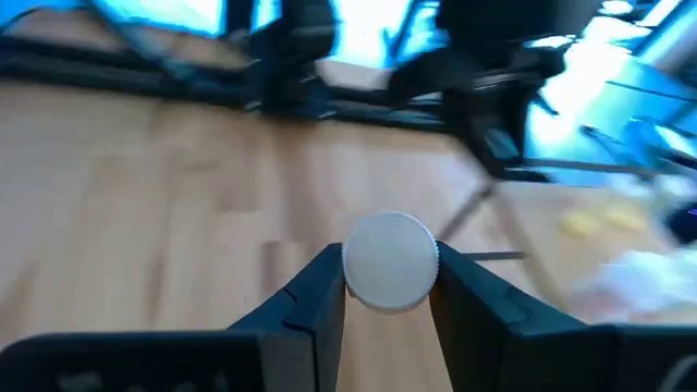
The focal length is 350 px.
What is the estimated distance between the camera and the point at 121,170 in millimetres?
386

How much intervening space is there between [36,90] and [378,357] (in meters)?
0.498

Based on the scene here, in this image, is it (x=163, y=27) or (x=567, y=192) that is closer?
(x=567, y=192)

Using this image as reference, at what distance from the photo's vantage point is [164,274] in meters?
0.331

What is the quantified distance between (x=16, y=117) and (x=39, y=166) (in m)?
0.080

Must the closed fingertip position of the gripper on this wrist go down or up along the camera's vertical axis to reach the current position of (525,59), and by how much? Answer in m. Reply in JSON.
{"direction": "up", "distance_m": 0.129}

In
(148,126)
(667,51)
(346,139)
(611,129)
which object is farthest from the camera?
(667,51)

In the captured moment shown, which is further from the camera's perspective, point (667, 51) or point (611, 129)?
point (667, 51)

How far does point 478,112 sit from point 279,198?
0.818ft

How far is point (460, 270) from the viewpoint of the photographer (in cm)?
8.4

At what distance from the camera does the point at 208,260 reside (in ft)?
1.157

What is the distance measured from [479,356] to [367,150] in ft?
1.563

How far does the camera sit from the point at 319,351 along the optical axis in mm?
64

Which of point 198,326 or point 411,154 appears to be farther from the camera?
point 411,154

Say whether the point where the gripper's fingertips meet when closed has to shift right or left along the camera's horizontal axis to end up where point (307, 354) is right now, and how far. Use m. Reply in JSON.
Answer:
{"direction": "left", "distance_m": 0.018}

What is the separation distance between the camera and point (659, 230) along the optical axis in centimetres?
37.8

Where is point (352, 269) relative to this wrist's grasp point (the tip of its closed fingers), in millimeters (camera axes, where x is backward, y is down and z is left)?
(17, 1, 11)

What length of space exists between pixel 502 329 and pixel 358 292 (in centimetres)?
3.9

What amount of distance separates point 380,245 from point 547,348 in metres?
0.050

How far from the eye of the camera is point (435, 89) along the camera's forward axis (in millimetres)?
248

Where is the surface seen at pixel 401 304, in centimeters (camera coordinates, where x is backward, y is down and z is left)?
(-8.9, 2.7, -1.2)

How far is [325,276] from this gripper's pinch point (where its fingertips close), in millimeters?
33

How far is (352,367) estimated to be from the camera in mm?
332

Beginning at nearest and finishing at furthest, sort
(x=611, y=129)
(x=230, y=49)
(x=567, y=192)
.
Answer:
(x=567, y=192) → (x=230, y=49) → (x=611, y=129)

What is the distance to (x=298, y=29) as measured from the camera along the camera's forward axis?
0.433 m

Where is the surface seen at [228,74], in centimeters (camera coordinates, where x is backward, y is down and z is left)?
(-51.6, -17.7, 18.7)

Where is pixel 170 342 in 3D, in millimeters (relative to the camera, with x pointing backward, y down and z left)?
(-35, 15, 18)
